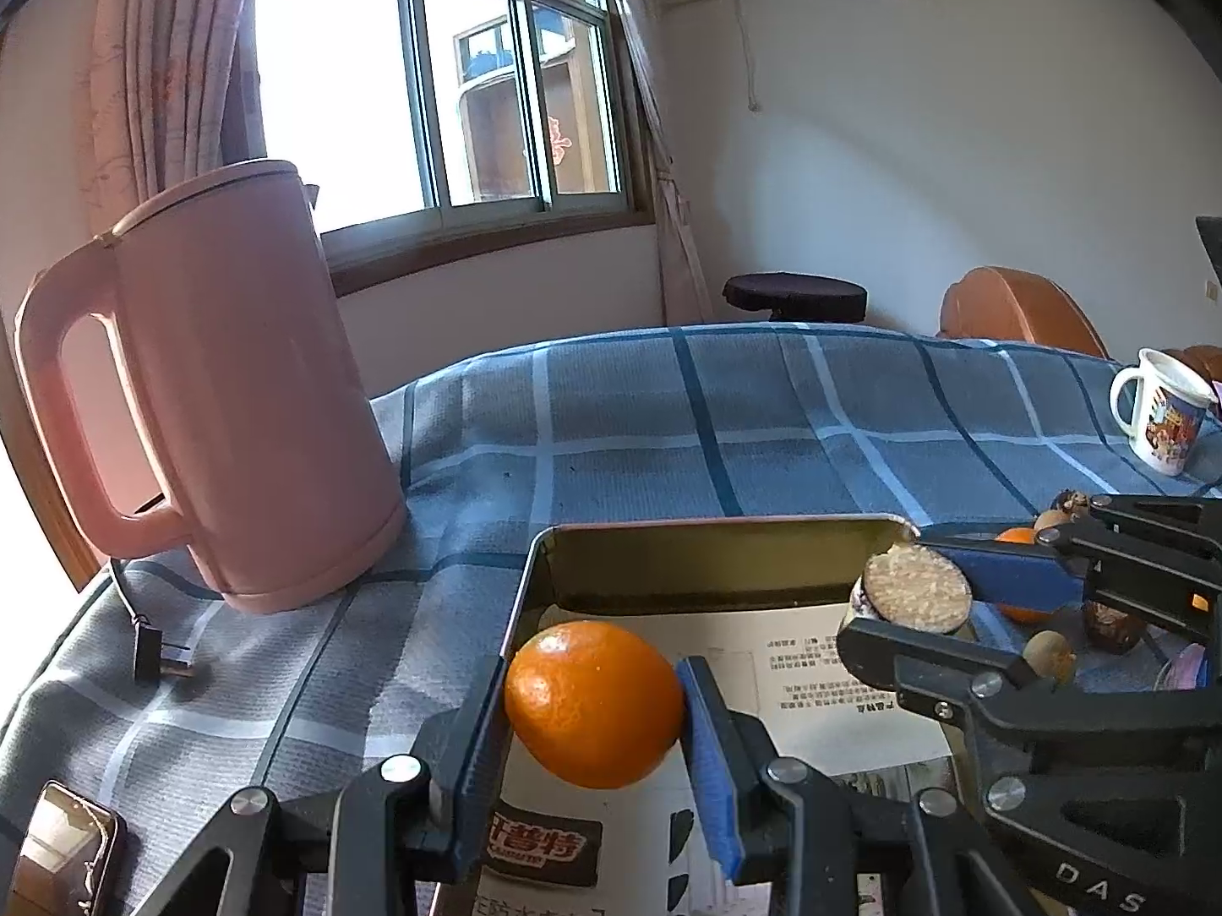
If this image were shown on a transparent display and viewed from its front, is the pink kettle at column 210, row 291 to the right or left of the orange at column 594, row 702?

Left.

If this photo were flipped vertically, which side of the pink kettle at column 210, row 291 would the orange at column 594, row 702 appear on, right or left?

Right.

Does `assert z(the orange at column 594, row 702) >= z(the pink kettle at column 210, row 291)` pass, with z the distance along the camera's optical axis?

No.

If the lens is focused on the pink kettle at column 210, row 291, should I tell the photographer to turn the focus nearer or farther to sharpen the orange at column 594, row 702?

Nearer.

